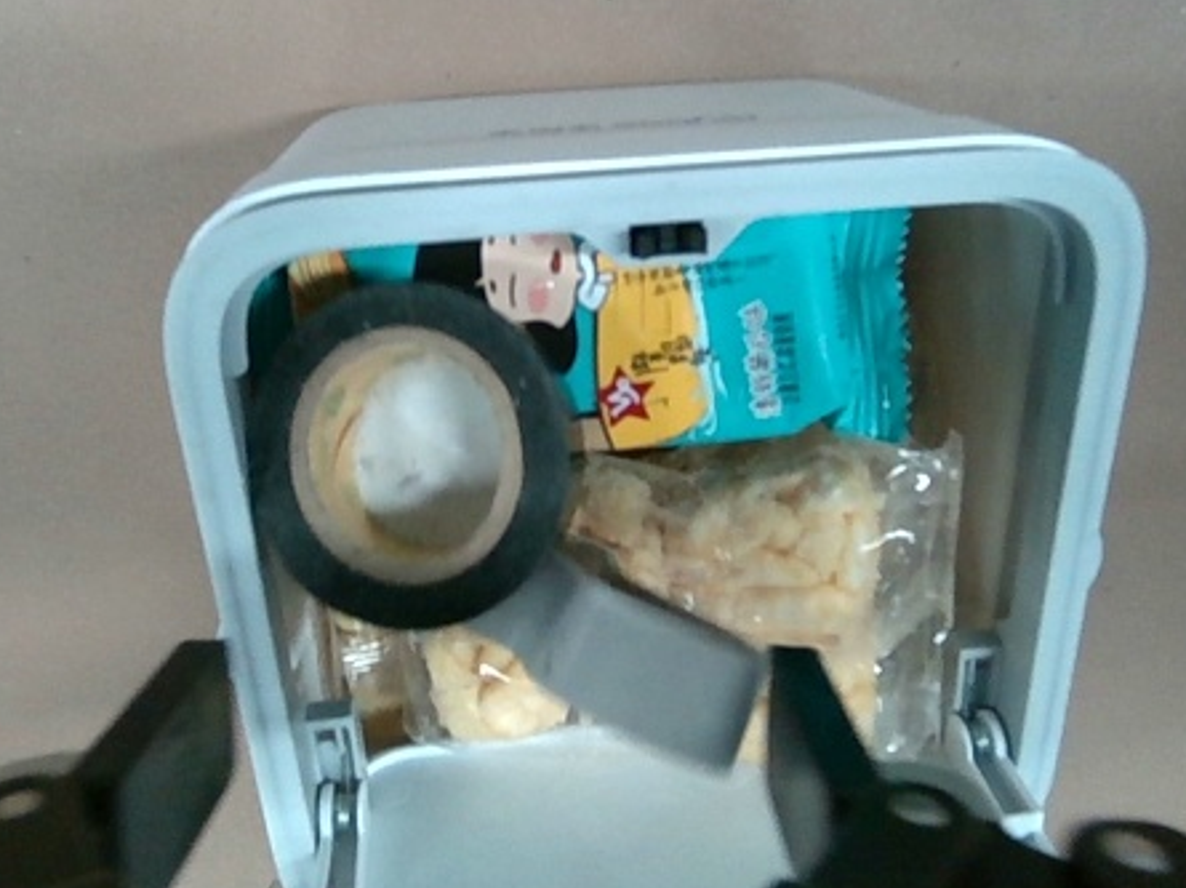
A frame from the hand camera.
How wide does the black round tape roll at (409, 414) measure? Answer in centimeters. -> 4.7 cm.
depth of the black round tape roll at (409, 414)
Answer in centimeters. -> 16.1 cm.
